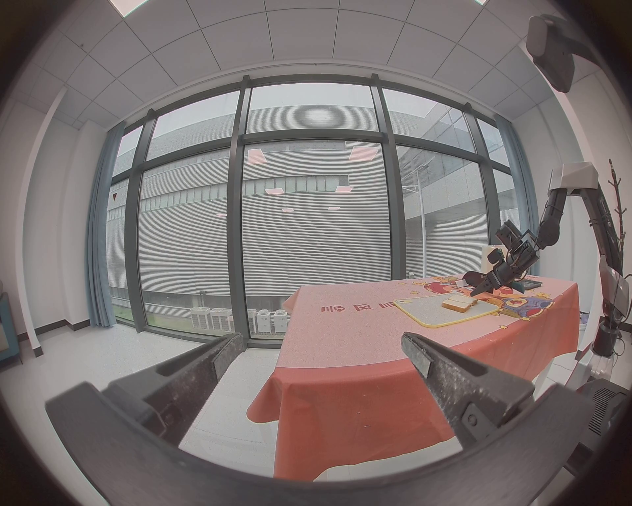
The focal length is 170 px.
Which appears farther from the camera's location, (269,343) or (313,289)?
(269,343)

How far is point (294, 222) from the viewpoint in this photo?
1522mm

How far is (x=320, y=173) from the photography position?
59.45 inches

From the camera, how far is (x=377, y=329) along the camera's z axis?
0.323 meters

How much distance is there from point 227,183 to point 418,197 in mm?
1789

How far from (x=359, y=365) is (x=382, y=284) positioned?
1.822ft

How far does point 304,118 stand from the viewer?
148.2cm

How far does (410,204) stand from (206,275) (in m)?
2.093

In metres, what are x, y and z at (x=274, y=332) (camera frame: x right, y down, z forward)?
(-0.388, 0.791, 1.555)

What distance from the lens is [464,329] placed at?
25.5 centimetres

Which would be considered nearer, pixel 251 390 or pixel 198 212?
pixel 251 390

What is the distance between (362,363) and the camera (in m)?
0.218

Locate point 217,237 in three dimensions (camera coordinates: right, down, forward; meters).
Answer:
(-0.926, -0.135, 1.499)

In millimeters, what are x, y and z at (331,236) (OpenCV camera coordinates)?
(152, -133, 1532)

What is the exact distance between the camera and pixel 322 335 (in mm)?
319

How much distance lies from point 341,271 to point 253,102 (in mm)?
2052

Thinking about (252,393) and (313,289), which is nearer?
(313,289)

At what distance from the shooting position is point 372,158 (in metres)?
1.508

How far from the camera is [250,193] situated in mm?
1507

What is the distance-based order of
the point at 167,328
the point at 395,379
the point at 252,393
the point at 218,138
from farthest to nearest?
1. the point at 167,328
2. the point at 218,138
3. the point at 252,393
4. the point at 395,379

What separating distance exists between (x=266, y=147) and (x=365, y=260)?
4.729ft

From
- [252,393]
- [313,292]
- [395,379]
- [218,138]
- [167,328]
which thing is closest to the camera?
[395,379]

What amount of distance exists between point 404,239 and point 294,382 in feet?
4.795
